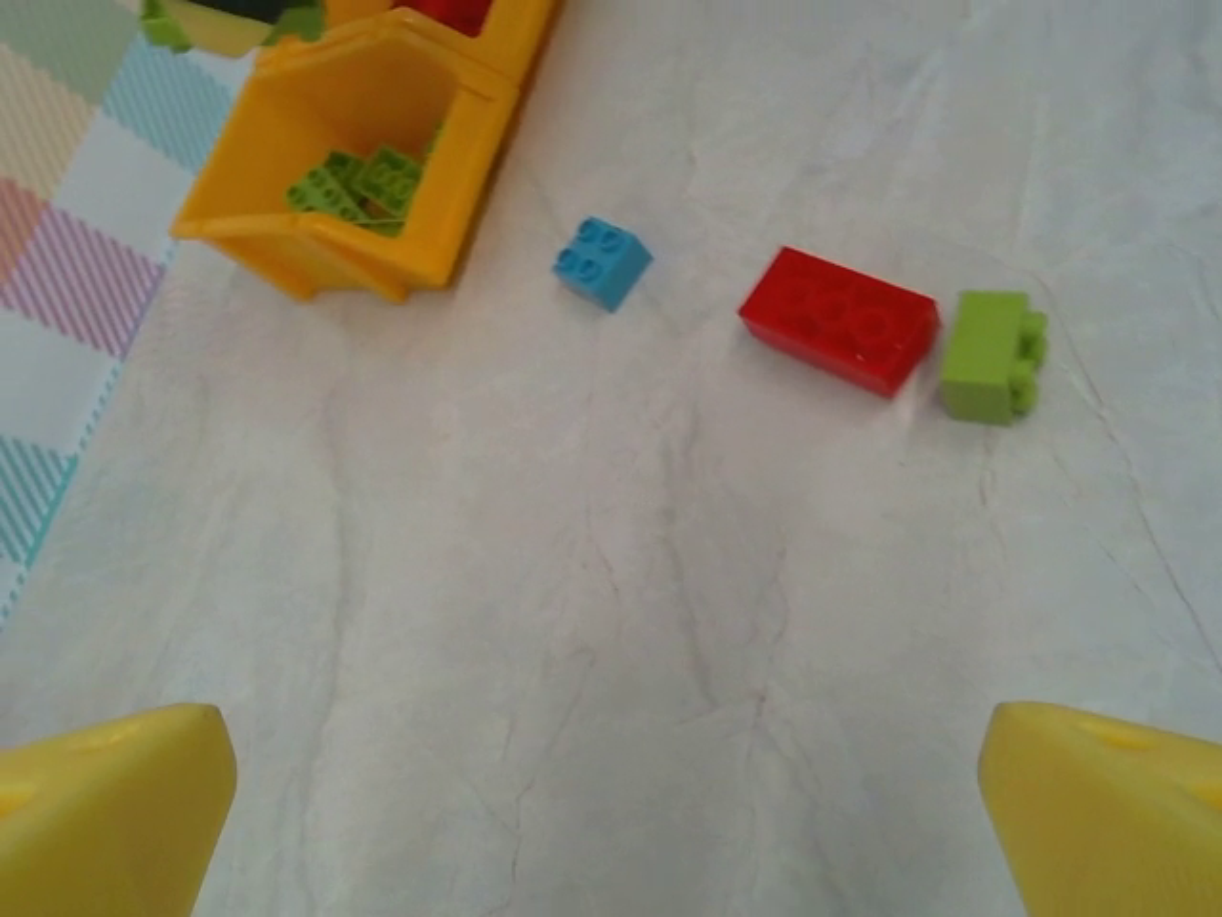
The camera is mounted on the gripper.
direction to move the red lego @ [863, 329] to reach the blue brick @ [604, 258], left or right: left
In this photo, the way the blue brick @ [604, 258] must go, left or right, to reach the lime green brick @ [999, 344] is right.
